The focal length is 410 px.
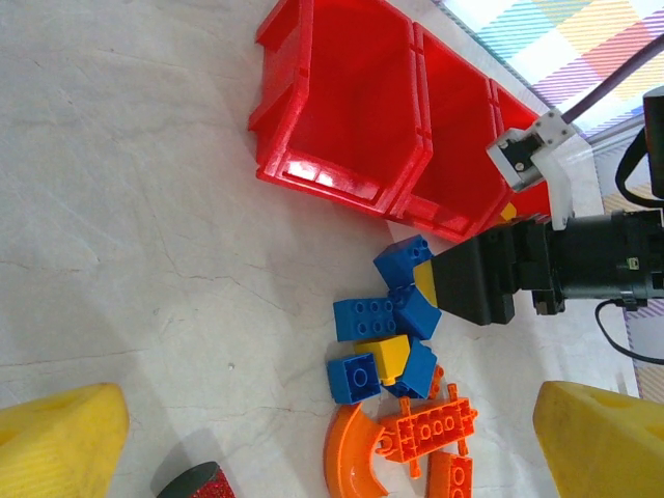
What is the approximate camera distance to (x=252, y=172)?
12.53 inches

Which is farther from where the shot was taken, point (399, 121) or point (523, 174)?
point (399, 121)

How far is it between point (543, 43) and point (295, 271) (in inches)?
24.80

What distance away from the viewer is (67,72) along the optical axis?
0.830 feet

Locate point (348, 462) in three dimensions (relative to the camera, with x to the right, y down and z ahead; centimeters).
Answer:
(1.6, 15.1, 29.0)

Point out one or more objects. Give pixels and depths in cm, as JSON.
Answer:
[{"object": "orange arch", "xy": [352, 457], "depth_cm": 29.2}]

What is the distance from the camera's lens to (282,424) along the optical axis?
11.07 inches

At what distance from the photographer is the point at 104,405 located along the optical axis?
0.278 feet

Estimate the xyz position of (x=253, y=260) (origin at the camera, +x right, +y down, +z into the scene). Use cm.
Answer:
(-5.3, 0.8, 29.9)

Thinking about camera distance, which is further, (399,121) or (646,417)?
(399,121)

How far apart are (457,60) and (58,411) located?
0.436m

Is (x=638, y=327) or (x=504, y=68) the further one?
(x=638, y=327)

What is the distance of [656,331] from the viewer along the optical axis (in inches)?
28.56

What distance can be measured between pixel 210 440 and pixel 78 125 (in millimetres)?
211

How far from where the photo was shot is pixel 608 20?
0.627 m

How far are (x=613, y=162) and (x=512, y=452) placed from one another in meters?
0.717

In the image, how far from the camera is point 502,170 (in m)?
0.282

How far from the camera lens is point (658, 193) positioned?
22.7 centimetres
